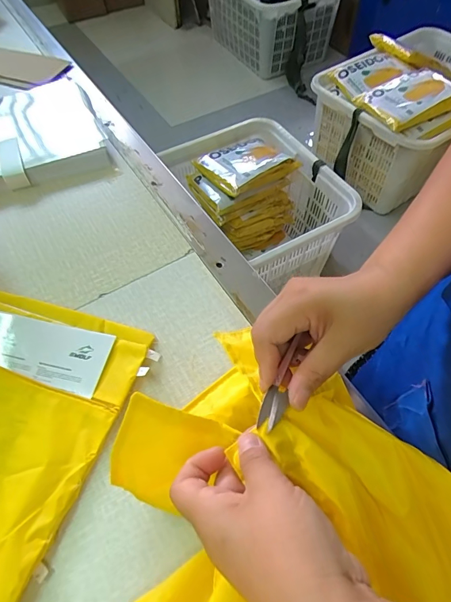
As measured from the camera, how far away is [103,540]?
32.5 centimetres

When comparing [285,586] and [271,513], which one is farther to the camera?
[271,513]

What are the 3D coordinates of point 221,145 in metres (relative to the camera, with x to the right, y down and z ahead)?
(-0.014, -0.588, 1.420)

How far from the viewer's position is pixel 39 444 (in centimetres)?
35.7

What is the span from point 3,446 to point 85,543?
0.395 feet

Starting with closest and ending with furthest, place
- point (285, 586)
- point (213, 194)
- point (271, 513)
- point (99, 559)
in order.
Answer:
1. point (285, 586)
2. point (271, 513)
3. point (99, 559)
4. point (213, 194)

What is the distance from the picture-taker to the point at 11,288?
1.522 feet

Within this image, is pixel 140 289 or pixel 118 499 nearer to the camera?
pixel 118 499

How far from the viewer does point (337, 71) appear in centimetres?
171.3

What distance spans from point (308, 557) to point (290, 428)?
92 mm

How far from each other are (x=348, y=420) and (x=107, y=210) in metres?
0.427

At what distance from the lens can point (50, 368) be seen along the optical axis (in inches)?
15.82

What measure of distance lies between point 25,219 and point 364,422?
50.2 centimetres

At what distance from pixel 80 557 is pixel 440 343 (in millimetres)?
365

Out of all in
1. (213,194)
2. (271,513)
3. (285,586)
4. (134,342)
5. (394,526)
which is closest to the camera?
(285,586)

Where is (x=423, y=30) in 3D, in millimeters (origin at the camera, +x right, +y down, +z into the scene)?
(1080, -1476, 2052)

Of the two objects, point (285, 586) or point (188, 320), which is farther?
point (188, 320)

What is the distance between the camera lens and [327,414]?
0.295 meters

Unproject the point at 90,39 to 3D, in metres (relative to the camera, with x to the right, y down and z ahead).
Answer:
(-0.843, -1.628, 2.338)

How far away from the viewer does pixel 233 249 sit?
1.619ft

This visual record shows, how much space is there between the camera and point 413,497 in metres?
0.261

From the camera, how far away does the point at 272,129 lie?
1461mm

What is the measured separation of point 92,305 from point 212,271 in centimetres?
15.2
